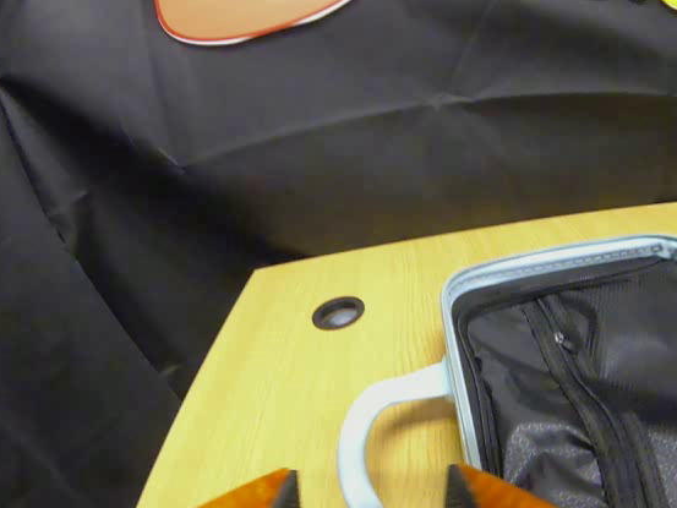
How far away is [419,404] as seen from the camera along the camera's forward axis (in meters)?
0.22

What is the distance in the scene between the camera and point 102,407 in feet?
1.36

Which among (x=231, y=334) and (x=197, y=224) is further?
(x=197, y=224)

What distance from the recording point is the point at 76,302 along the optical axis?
414 millimetres

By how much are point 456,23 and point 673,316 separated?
38.0 centimetres

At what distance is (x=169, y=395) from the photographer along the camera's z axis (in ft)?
1.60

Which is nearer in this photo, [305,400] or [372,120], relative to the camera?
[305,400]

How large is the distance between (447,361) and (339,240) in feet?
0.97

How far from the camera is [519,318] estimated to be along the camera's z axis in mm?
236

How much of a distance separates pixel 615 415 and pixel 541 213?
338 mm

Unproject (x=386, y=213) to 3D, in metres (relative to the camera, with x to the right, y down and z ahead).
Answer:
(0.055, -0.055, 0.453)

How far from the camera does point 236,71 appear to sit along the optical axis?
38.1cm

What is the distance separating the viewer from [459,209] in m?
0.44

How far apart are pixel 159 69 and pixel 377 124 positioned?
0.27 m

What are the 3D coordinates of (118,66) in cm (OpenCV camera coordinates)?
(-27.7, -27.4, 37.1)

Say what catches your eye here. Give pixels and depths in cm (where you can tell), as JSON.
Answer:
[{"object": "table", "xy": [287, 399], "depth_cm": 25.9}, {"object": "pale handle", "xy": [354, 468]}]

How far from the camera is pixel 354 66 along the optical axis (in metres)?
0.37
